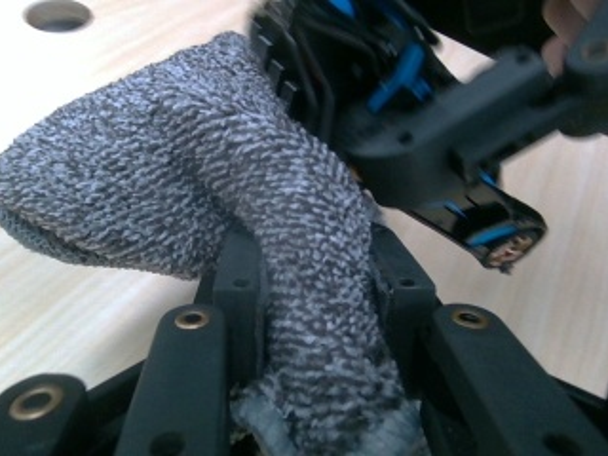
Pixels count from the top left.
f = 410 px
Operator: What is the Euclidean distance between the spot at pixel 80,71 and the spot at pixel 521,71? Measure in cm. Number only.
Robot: 29.1
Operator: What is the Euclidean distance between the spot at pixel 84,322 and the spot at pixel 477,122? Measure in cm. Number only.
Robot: 18.3
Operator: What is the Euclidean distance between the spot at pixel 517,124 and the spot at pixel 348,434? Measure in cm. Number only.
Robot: 7.1
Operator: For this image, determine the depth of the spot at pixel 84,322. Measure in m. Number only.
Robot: 0.186
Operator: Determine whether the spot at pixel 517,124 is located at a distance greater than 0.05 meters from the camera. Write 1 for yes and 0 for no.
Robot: 1
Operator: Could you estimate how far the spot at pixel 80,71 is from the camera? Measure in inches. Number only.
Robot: 11.0
